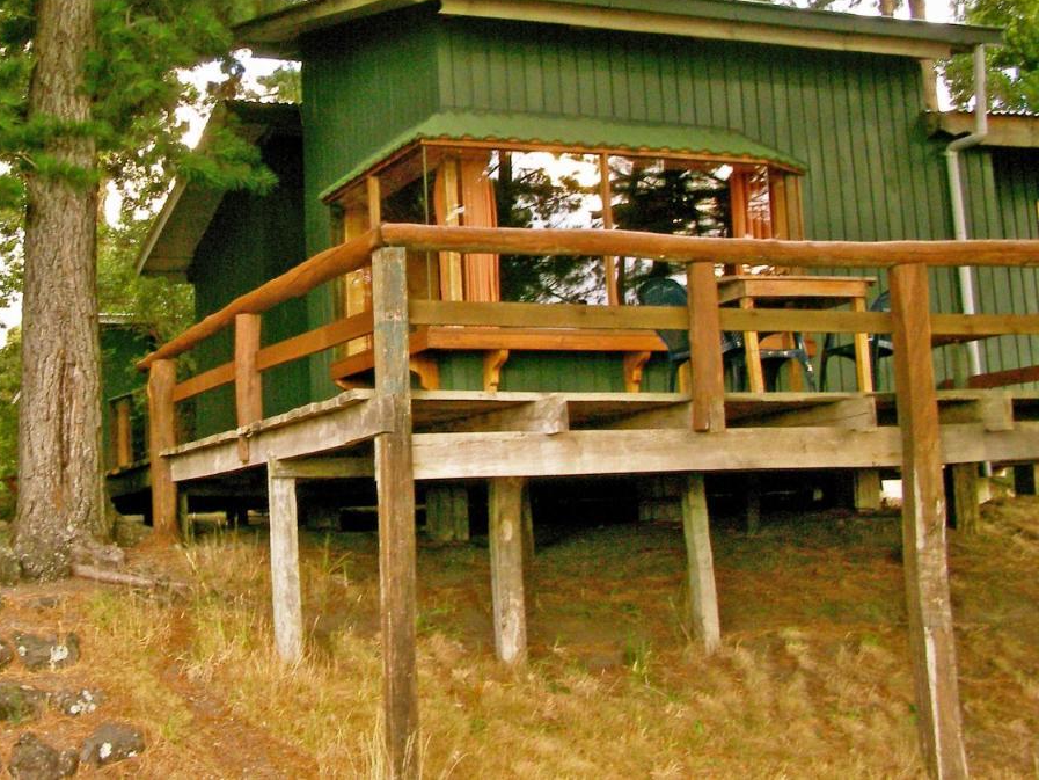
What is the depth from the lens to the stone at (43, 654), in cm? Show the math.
Edge pixels: (16, 652), (79, 652)
Real size across the view ≈ 33.2 cm
Size in pixels = 79 - 16 = 63 px
Focal length ≈ 1440 px
Distance = focal length × real size / size in pixels = 1440 × 33.2 / 63 = 758.9 cm
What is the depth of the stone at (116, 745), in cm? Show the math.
Edge pixels: (79, 757), (144, 740)
Real size across the view ≈ 30.9 cm
Size in pixels = √((144 - 79)² + (757 - 740)²) = 67 px
Distance = focal length × real size / size in pixels = 1440 × 30.9 / 67 = 664.1 cm
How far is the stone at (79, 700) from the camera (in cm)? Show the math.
Edge pixels: (51, 704), (102, 700)
Real size across the view ≈ 25.4 cm
Size in pixels = √((102 - 51)² + (704 - 700)²) = 51 px
Distance = focal length × real size / size in pixels = 1440 × 25.4 / 51 = 717.2 cm
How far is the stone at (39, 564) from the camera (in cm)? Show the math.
Edge pixels: (18, 557), (71, 562)
Real size across the view ≈ 35.6 cm
Size in pixels = √((71 - 18)² + (562 - 557)²) = 53 px
Distance = focal length × real size / size in pixels = 1440 × 35.6 / 53 = 967.2 cm
